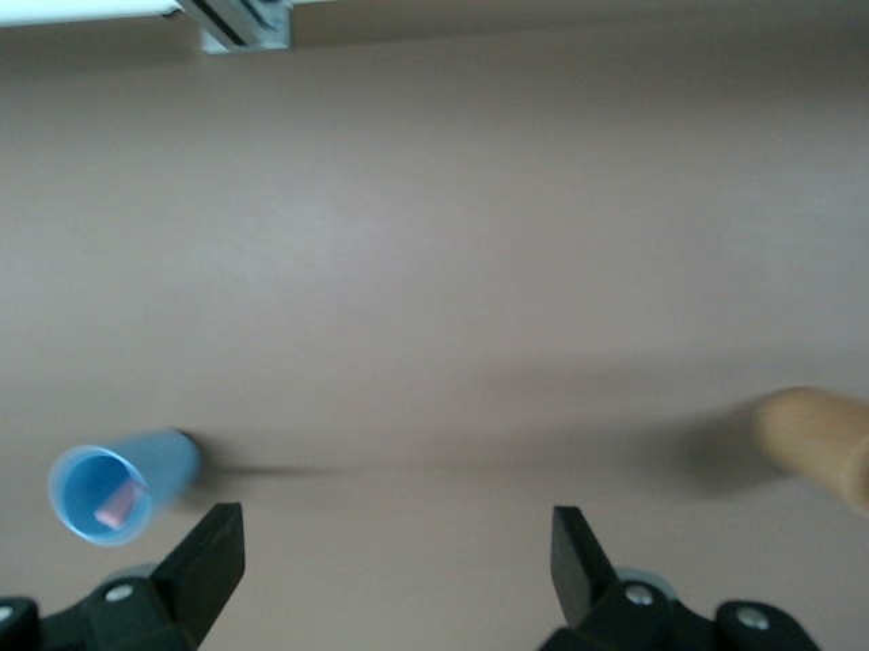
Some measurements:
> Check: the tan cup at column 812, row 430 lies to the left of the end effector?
nope
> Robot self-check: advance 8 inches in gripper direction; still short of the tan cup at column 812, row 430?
yep
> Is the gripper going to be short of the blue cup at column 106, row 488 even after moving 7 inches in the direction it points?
yep
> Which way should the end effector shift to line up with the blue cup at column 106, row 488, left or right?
Left, as far as I can tell.
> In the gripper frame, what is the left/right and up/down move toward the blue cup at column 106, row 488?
The gripper should go 11.3 inches left and 4.8 inches down.
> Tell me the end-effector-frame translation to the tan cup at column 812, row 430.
The fingertips will meet the tan cup at column 812, row 430 after a gripper-frame move of 12.3 inches right, 2.0 inches down and 9.6 inches forward.
